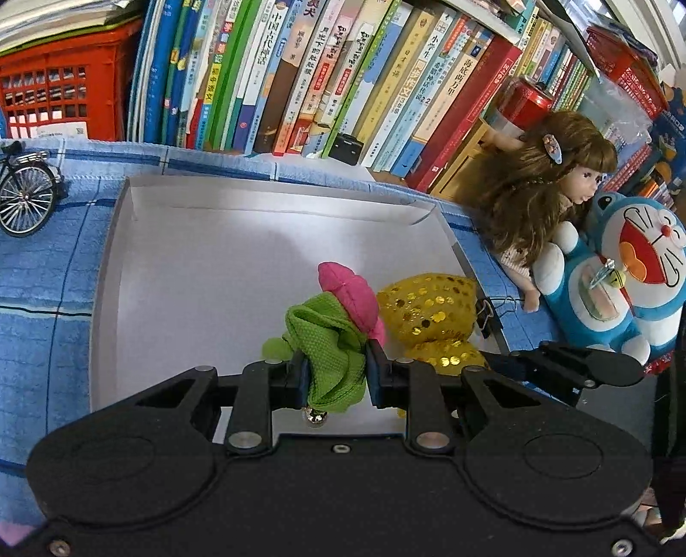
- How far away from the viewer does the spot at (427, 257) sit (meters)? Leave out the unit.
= 0.308
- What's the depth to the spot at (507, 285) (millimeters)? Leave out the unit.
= 357
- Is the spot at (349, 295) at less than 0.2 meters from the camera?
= yes
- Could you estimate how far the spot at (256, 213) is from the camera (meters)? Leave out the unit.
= 0.257
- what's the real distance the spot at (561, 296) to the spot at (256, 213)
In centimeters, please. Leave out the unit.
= 36.7
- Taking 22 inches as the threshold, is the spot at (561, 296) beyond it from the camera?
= no
